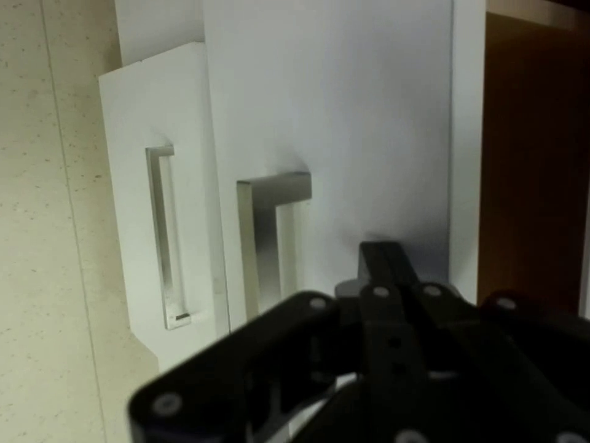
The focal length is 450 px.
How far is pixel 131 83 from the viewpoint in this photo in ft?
2.12

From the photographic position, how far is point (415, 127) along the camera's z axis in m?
0.16

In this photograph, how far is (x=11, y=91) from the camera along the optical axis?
0.78 m

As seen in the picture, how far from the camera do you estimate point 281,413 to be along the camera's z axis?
0.358 ft

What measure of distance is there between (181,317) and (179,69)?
0.33 meters

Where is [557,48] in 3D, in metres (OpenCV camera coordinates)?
(0.162, -0.107, 0.279)

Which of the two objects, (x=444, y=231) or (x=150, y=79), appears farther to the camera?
(x=150, y=79)

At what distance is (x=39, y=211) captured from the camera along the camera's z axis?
0.83 meters

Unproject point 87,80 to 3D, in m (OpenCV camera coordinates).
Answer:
(-0.390, -0.264, 0.850)

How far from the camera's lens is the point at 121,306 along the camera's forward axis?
0.96 metres

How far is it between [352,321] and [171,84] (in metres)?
0.51

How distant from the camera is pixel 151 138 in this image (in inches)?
24.52

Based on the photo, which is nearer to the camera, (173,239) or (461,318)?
(461,318)

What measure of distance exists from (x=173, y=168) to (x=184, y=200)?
45 mm

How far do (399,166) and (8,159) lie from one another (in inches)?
32.69

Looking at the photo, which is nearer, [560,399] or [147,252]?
[560,399]

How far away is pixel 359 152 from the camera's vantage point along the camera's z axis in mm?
183
